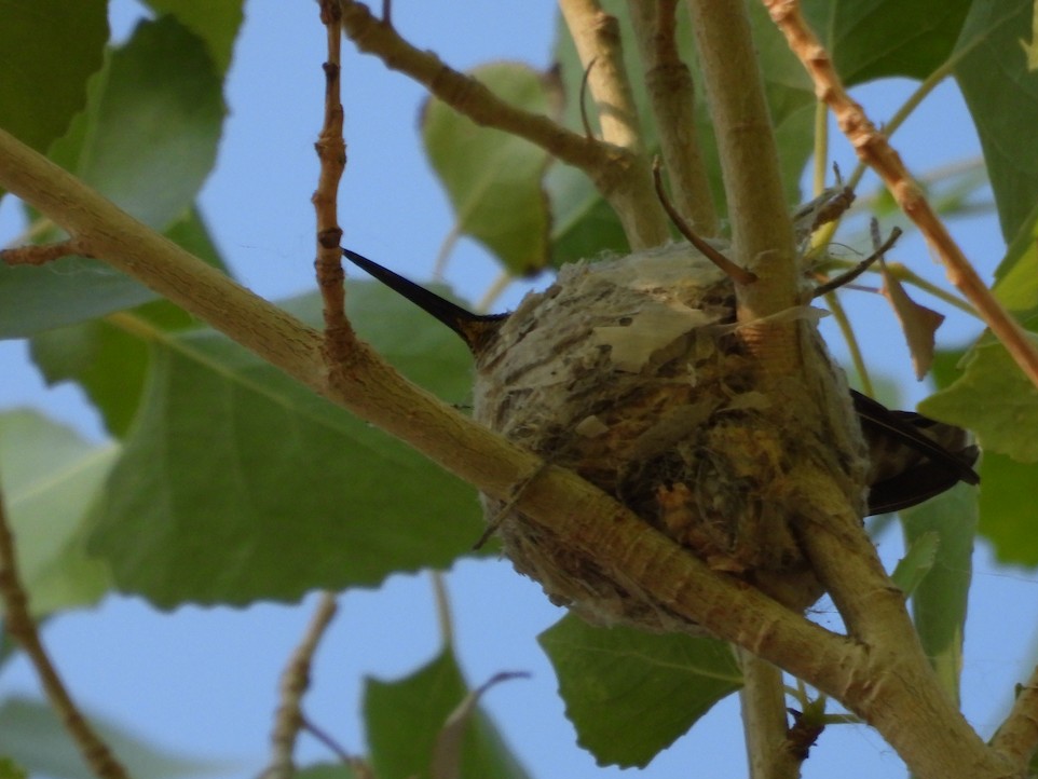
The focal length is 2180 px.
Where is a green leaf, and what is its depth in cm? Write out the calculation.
Location: (277, 474)
Opposite edges: (103, 513), (464, 396)
Apparent size = √((464 - 103)² + (513 - 396)²) = 379 px
Real size ≈ 5.4 cm
Distance = focal length × real size / apparent size = 2180 × 5.4 / 379 = 31.1 cm
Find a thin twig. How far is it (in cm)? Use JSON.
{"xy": [285, 729], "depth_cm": 34.7}
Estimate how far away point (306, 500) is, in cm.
30.9
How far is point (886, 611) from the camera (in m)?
0.201
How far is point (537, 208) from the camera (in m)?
0.330
